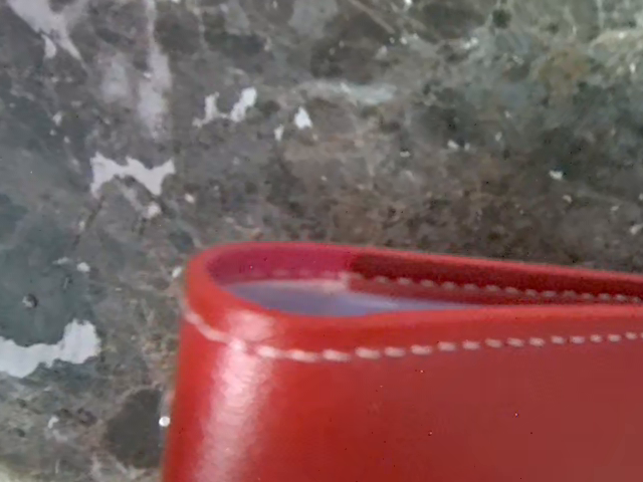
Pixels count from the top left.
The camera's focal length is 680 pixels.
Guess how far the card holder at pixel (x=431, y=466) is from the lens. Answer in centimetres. 7.5 cm
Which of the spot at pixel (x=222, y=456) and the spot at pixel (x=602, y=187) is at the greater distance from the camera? The spot at pixel (x=602, y=187)
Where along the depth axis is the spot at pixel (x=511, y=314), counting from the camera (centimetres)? 7.3 cm
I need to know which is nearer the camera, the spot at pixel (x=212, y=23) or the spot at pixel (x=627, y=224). The spot at pixel (x=627, y=224)
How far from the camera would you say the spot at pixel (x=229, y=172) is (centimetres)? 15.0 cm
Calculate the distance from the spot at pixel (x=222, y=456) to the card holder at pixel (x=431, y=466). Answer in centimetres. 2.2 cm
